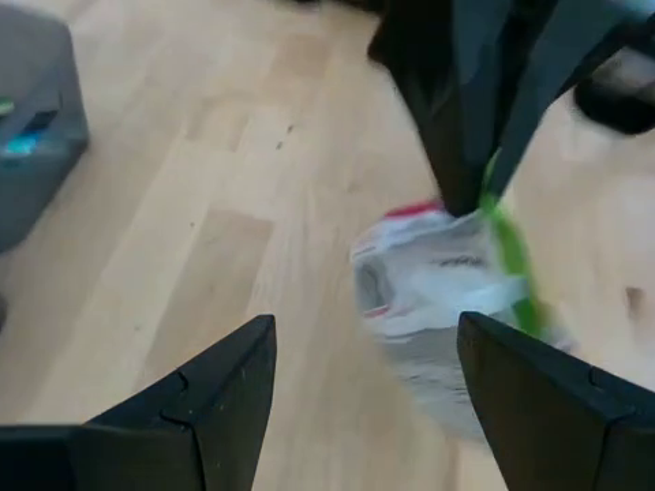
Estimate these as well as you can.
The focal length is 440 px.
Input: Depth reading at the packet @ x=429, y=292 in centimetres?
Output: The packet @ x=429, y=292 has a depth from the camera of 14 centimeters.
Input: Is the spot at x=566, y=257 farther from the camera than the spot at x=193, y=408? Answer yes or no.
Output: Yes.
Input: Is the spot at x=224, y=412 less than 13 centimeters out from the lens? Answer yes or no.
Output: Yes.
